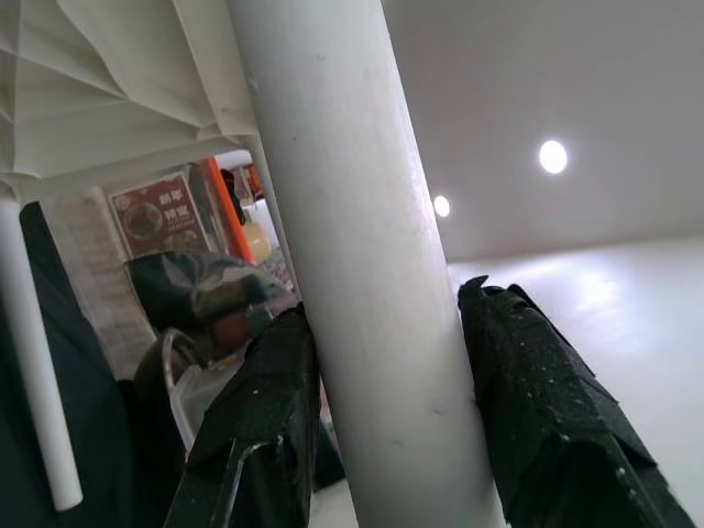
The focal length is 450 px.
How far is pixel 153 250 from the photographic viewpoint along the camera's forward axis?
3.286 ft

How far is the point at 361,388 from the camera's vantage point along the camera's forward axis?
0.255 ft

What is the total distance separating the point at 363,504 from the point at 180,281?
97.8 centimetres

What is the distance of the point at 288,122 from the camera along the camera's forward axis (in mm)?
77

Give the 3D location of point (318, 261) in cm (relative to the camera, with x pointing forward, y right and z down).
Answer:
(8.0, -0.6, 0.0)

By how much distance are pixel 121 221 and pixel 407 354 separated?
107.4 centimetres

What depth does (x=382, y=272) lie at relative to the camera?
78 mm

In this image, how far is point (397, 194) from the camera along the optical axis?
78 millimetres

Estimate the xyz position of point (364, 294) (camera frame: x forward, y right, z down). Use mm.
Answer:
(78, 2, 6)

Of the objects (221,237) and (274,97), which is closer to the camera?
(274,97)

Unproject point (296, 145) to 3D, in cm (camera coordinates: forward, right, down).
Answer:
(7.8, -1.0, -2.0)

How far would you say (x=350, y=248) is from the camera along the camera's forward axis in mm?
78

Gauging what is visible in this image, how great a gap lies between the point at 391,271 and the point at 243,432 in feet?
0.12

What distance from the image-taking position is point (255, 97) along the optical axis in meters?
0.08

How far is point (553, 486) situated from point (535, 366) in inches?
0.63

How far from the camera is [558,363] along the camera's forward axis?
0.06 m

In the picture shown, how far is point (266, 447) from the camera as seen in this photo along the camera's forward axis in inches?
2.34

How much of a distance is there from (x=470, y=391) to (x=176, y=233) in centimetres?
102.8

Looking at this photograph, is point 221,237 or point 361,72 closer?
point 361,72

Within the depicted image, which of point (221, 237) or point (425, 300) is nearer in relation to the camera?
point (425, 300)
